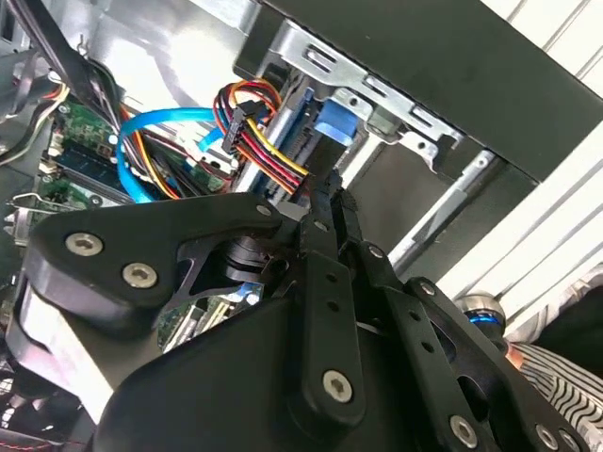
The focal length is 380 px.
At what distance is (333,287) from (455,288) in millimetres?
376

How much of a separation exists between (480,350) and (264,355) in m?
0.061

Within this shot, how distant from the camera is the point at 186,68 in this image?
29.7 cm

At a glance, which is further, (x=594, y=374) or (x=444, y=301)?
(x=594, y=374)

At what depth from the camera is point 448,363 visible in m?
0.081

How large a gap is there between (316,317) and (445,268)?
0.122 metres

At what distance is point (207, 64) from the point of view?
0.295 meters

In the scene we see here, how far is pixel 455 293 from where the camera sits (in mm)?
422

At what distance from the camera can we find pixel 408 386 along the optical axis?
0.076 m

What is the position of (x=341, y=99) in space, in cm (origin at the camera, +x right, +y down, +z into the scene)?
(1.7, -5.1, 15.1)

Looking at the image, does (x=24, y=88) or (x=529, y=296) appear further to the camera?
(x=529, y=296)

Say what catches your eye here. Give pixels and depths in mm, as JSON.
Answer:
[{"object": "disk", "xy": [335, 128], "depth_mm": 155}]

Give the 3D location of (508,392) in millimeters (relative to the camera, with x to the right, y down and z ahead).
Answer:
(49, 39, 87)

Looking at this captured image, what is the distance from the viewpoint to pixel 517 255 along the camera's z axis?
0.392 metres

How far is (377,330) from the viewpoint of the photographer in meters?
0.093

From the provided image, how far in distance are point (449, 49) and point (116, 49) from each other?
26.5 cm

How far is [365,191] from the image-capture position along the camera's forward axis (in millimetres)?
313
